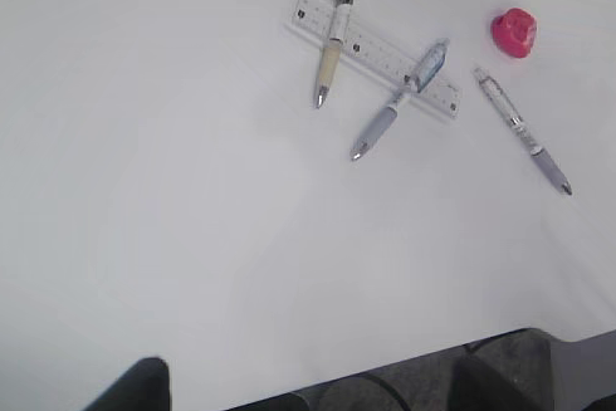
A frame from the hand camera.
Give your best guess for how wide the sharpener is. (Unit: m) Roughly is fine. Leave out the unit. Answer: 0.04
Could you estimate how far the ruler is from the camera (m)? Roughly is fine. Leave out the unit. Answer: 0.51
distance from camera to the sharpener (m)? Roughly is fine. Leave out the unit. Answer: 0.57
